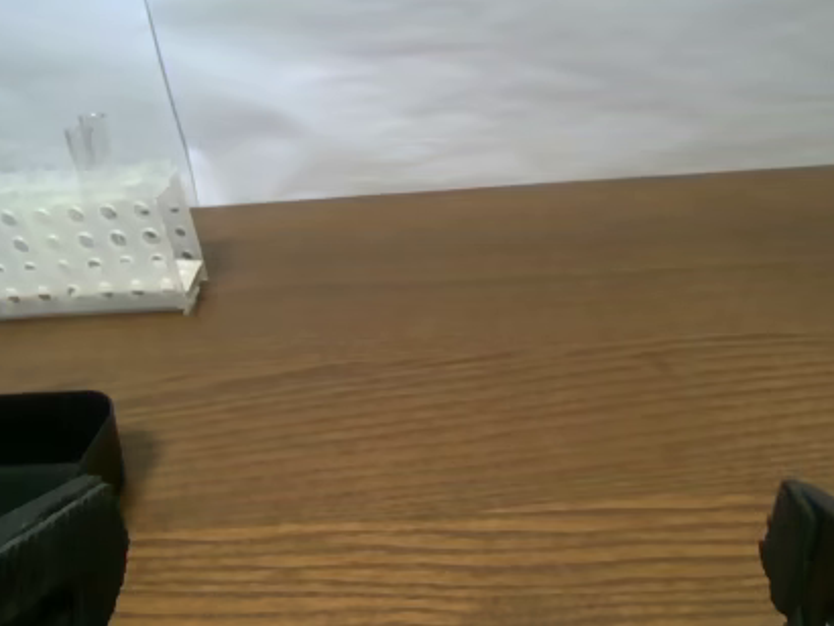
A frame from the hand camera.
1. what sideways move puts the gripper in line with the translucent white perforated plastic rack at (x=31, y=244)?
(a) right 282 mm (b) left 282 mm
b
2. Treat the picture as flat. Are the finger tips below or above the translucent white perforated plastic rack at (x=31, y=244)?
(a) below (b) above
a
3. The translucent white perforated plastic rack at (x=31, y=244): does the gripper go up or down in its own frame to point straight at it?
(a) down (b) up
a
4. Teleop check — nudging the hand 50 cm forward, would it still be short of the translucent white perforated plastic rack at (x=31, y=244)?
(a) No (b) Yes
a
